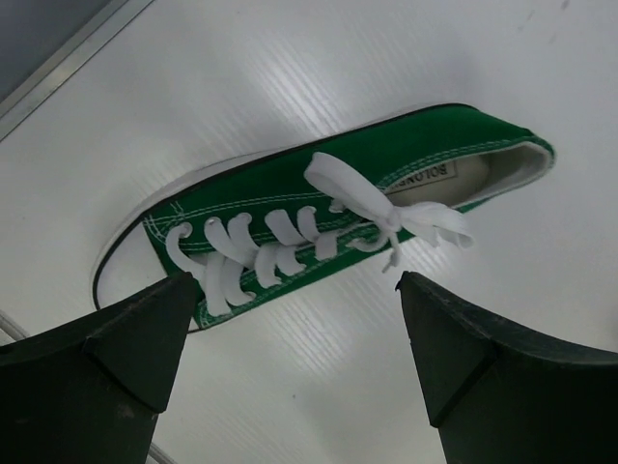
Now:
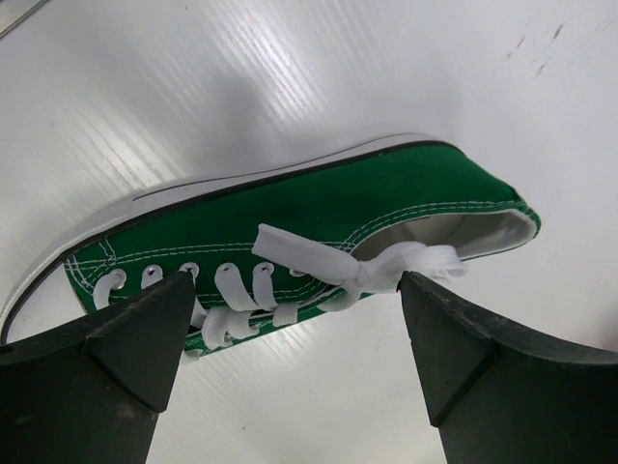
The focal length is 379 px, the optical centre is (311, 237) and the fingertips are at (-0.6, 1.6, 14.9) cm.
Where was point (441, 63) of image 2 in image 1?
[458, 42]
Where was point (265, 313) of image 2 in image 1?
[308, 244]
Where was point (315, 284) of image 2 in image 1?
[351, 217]
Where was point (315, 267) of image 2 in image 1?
[352, 200]
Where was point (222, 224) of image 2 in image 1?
[272, 180]
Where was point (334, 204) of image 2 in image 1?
[365, 156]
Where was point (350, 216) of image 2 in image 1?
[379, 166]
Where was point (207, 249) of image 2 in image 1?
[258, 202]
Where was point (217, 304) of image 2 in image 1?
[268, 240]
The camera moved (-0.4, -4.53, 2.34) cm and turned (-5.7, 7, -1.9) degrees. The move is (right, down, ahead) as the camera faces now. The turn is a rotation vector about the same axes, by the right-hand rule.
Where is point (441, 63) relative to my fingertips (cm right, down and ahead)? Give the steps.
In image 1: (458, 42)
Lens distortion: small
With the camera's turn undone = (458, 42) rotated by (5.7, -7, 1.9) degrees = (421, 5)
Parallax in y = 5 - 63 = -58 px
Pixels from centre = 5 - 237 = -232 px
Depth = (focal length * move down - pixels from centre * move ahead) / parallax = (379 * (-4.53) - (-232) * 2.34) / (-58) = (-1716.87 - (-542.88)) / (-58) = -1173.99 / (-58) = 20.2 cm
Right of the camera = (x - centre x) * depth / focal length = (441 - 311) * 20.2 / 379 = 6.9 cm
Down from the camera = (y - centre y) * depth / focal length = (63 - 237) * 20.2 / 379 = -9.3 cm
From the fingertips = (right, down, depth) - fingertips = (6.9, -9.3, 20.2) - (-0.6, 1.6, 14.9) = (7.5, -10.9, 5.3) cm
Is that point where the fingertips would close? no
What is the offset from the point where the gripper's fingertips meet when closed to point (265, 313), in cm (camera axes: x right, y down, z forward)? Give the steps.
In image 1: (308, 244)
Lens distortion: small
With the camera's turn undone = (308, 244) rotated by (5.7, -7, 1.9) degrees = (262, 205)
Parallax in y = 205 - 313 = -108 px
Pixels from centre = 205 - 237 = -32 px
Depth = (focal length * move down - pixels from centre * move ahead) / parallax = (379 * (-4.53) - (-32) * 2.34) / (-108) = (-1716.87 - (-74.88)) / (-108) = -1641.99 / (-108) = 15.2 cm
Right of the camera = (x - centre x) * depth / focal length = (265 - 311) * 15.2 / 379 = -1.8 cm
Down from the camera = (y - centre y) * depth / focal length = (313 - 237) * 15.2 / 379 = 3.0 cm
From the fingertips = (right, down, depth) - fingertips = (-1.8, 3.0, 15.2) - (-0.6, 1.6, 14.9) = (-1.2, 1.4, 0.3) cm
Is that point where the fingertips would close? maybe
